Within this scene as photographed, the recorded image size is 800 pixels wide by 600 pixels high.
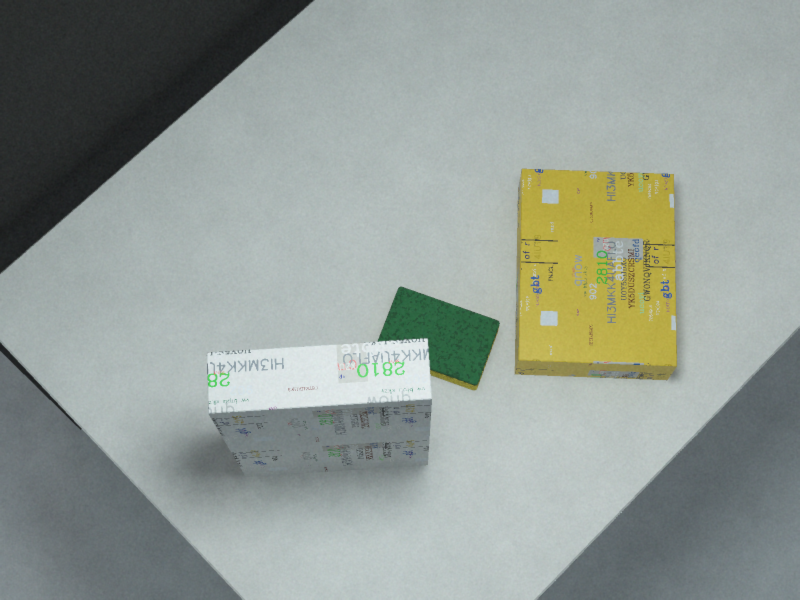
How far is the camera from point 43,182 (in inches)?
61.75

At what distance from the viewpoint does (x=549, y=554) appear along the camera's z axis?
4.891 ft

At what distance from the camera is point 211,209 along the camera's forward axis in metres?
1.605

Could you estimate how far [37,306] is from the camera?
157.3cm

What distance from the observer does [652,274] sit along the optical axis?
1.517 metres

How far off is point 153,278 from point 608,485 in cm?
53.5

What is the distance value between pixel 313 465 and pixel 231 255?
0.857ft

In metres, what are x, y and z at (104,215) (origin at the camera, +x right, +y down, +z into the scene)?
(-0.326, -0.093, 1.604)

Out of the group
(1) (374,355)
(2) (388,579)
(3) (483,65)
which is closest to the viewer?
(1) (374,355)

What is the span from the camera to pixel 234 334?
1562 mm

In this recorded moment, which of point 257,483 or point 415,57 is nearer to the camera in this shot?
point 257,483

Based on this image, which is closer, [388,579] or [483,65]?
[388,579]

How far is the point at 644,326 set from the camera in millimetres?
1500

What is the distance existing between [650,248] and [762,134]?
219 millimetres

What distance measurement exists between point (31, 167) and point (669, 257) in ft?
2.213

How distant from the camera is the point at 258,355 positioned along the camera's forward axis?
1.246m

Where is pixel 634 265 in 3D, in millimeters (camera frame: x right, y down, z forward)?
(245, -36, 1520)
